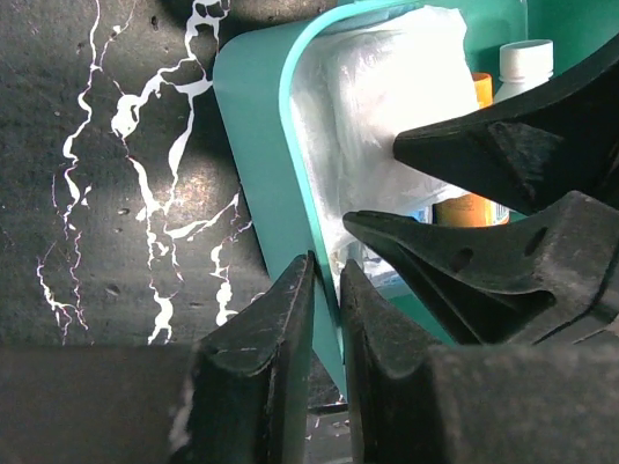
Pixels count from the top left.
[request] From the camera's view, if the gripper moved a little rightward, would the space between it and the white bottle at pixel (527, 61) get larger or smaller? Return JSON.
[reply] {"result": "smaller"}
[request] With col = int(2 * x / width), which index would the orange cap at pixel (483, 79) get, column 0 or column 1? Return JSON.
[reply] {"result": "column 1"}
